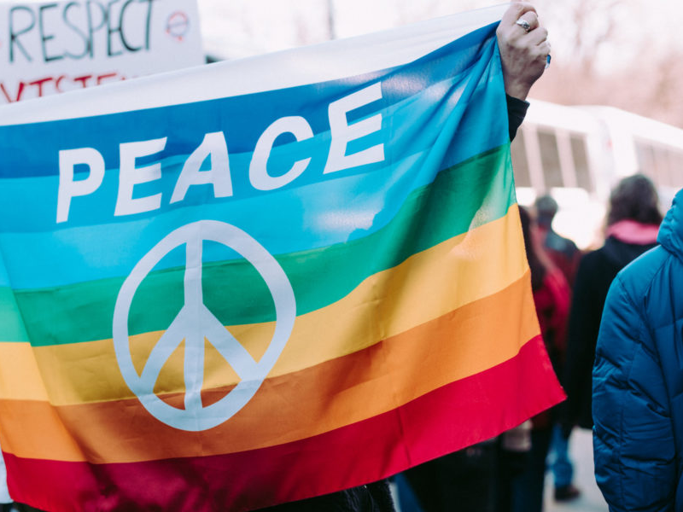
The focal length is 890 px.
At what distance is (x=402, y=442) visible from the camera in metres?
2.37

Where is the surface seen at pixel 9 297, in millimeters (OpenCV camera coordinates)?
(-992, 124, 2596)

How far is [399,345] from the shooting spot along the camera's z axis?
239cm

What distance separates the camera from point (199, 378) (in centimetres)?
237

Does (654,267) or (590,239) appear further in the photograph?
(590,239)

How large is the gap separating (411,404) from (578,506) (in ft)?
13.2

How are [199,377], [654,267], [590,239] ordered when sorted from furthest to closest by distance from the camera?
1. [590,239]
2. [199,377]
3. [654,267]

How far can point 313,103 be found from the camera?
2.50 m

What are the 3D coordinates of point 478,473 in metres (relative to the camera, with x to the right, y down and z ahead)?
(0.58, 0.93, 3.83)

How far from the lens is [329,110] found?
251 centimetres

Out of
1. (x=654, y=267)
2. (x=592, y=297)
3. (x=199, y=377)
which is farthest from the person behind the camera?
(x=592, y=297)

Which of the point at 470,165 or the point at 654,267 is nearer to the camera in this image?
the point at 654,267

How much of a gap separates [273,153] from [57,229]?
0.68 metres

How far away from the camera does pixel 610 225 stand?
442 centimetres

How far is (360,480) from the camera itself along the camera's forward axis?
235 cm

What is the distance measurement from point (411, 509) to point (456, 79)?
219 cm

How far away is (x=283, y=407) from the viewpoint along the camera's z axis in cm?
234

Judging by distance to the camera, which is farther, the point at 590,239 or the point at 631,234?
the point at 590,239

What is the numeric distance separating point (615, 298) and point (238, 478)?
41.6 inches

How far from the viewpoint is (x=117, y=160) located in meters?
2.55

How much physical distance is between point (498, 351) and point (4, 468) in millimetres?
1483

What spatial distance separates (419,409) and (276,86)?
0.98m

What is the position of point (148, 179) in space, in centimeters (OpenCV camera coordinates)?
(-55, -22, 251)
